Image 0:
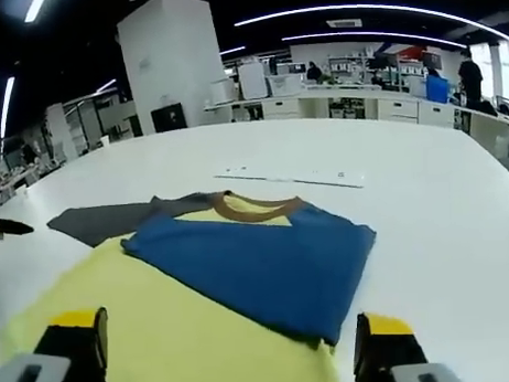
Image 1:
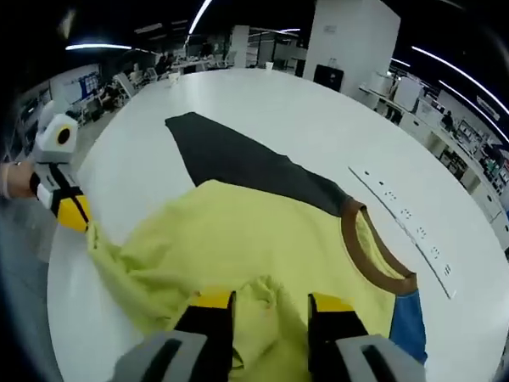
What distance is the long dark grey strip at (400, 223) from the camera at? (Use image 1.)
0.21 meters
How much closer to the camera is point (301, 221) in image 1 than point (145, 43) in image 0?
2.12 meters
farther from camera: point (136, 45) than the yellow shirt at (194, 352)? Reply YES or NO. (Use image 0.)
YES
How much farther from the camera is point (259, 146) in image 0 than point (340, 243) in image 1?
0.47 meters
